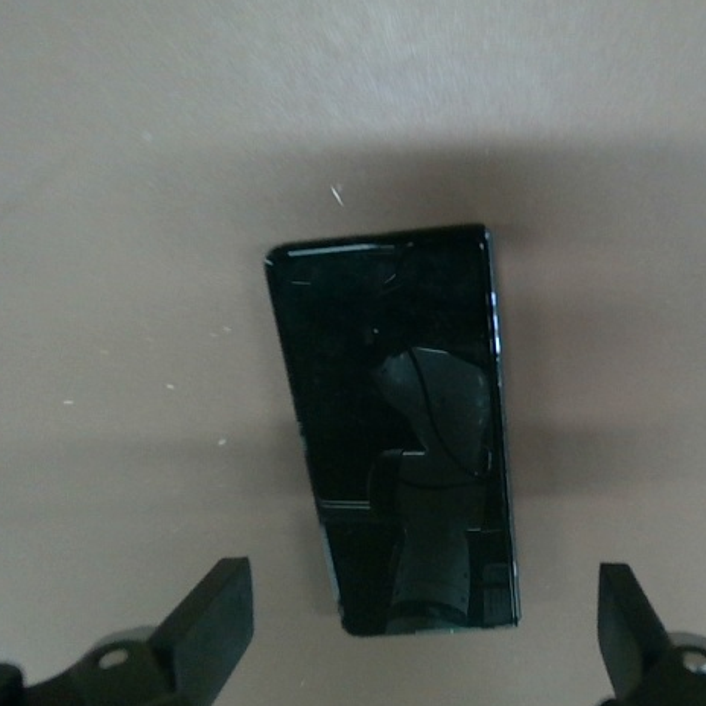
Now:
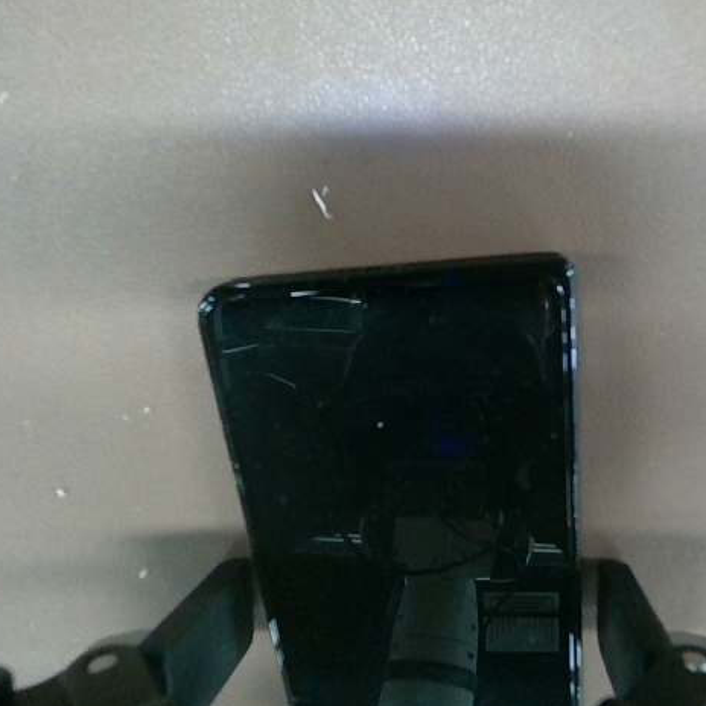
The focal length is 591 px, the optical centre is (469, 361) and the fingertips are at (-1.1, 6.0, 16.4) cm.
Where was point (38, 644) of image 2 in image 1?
[145, 509]
